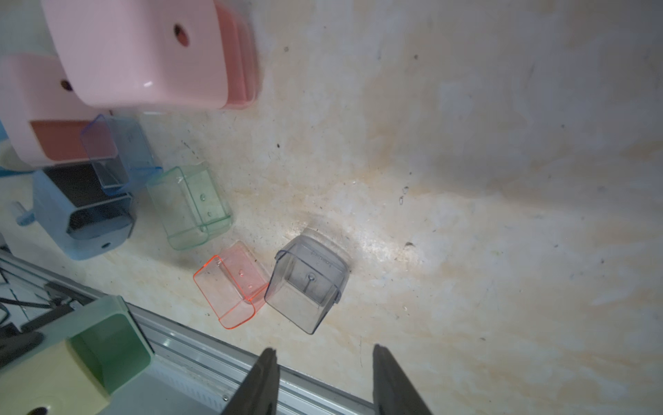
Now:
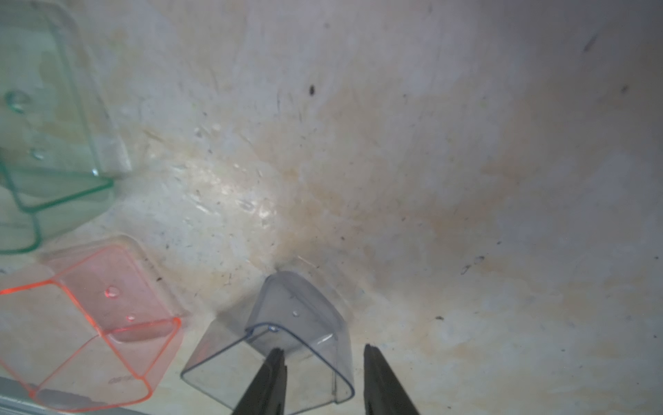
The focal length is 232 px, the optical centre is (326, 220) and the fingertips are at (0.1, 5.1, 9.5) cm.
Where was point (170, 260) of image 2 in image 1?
[256, 248]
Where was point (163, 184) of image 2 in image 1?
[245, 210]
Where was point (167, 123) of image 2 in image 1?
[240, 184]
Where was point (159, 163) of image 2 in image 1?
[241, 201]
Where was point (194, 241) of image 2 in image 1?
[262, 234]
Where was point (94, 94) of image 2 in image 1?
[219, 184]
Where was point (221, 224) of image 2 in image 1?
[269, 221]
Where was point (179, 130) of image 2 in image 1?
[244, 185]
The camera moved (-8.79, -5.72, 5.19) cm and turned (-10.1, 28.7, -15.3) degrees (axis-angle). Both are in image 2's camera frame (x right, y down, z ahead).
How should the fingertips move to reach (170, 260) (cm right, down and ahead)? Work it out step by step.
Match in image 1: (256, 248)
Lens distortion: small
With the camera's turn undone = (256, 248) rotated by (10.1, -28.7, 15.3) degrees = (90, 163)
Parallax in y = 163 - 260 = -97 px
Pixels from centre = 163 - 220 = -57 px
Depth = (focal length × move down - pixels from centre × move ahead) / parallax = (232 × (-5.72) - (-57) × 5.19) / (-97) = (-1327.04 - (-295.83)) / (-97) = -1031.21 / (-97) = 10.6 cm
Right of the camera = (x - centre x) × depth / focal length = (170 - 326) × 10.6 / 232 = -7.1 cm
Down from the camera = (y - centre y) × depth / focal length = (260 - 220) × 10.6 / 232 = 1.8 cm
From the fingertips = (right, down, depth) - fingertips = (-7.1, 1.8, 10.6) - (0.1, 5.1, 9.5) = (-7.2, -3.3, 1.1) cm
Between the fingers? no
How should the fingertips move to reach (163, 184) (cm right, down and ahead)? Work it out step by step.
Match in image 1: (245, 210)
Lens distortion: small
With the camera's turn undone = (245, 210) rotated by (10.1, -28.7, 15.3) degrees = (79, 103)
Parallax in x = 79 - 163 = -84 px
Pixels from centre = 79 - 326 = -247 px
Depth = (focal length × move right - pixels from centre × move ahead) / parallax = (232 × (-8.79) - (-247) × 5.19) / (-84) = (-2039.28 - (-1281.93)) / (-84) = -757.35 / (-84) = 9.0 cm
Right of the camera = (x - centre x) × depth / focal length = (163 - 326) × 9.0 / 232 = -6.3 cm
Down from the camera = (y - centre y) × depth / focal length = (184 - 220) × 9.0 / 232 = -1.4 cm
From the fingertips = (right, down, depth) - fingertips = (-6.3, -1.4, 9.0) - (0.1, 5.1, 9.5) = (-6.4, -6.5, -0.5) cm
Between the fingers? no
